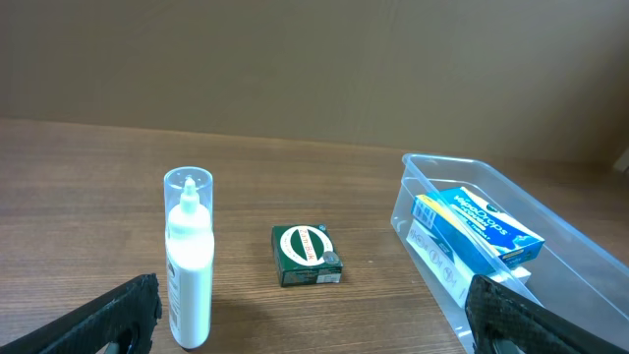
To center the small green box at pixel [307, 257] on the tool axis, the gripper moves 9 mm to the left and 140 mm down.
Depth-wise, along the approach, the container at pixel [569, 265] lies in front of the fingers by 174 mm.
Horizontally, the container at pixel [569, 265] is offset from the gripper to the right.
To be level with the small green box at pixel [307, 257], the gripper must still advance 182 mm.
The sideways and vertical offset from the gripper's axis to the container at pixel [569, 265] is 253 mm to the right and 145 mm down.
